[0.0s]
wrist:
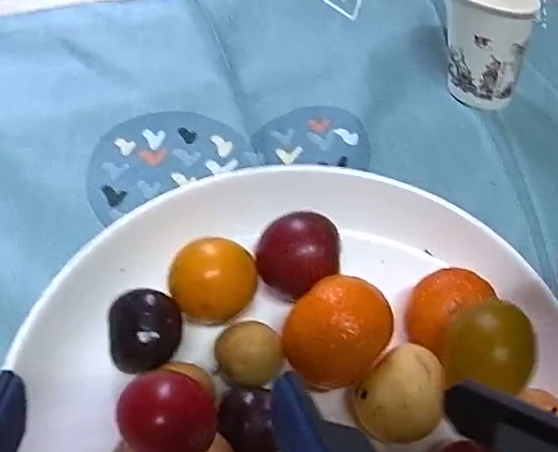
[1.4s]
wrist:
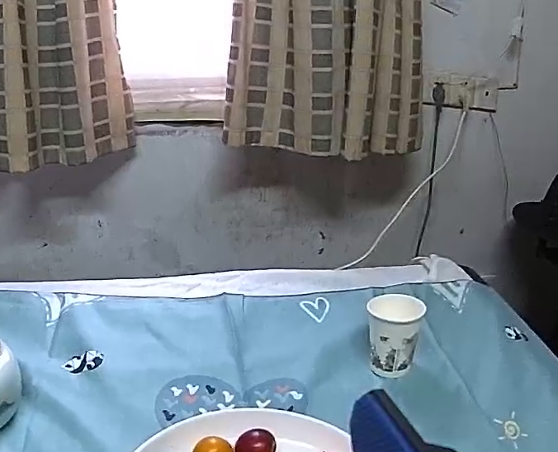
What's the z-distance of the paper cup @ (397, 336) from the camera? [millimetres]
561 millimetres.
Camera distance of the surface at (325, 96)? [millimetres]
985 millimetres.
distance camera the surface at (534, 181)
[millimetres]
1393 millimetres.
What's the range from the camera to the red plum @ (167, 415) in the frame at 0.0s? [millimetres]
132 millimetres.
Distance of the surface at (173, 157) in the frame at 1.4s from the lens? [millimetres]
1117 millimetres.
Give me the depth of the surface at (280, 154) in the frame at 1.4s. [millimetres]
1181 millimetres.
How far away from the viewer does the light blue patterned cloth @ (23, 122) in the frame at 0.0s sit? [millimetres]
286 millimetres.
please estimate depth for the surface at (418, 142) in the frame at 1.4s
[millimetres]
1129 millimetres.
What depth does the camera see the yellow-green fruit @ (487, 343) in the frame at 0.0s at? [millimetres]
176 millimetres.
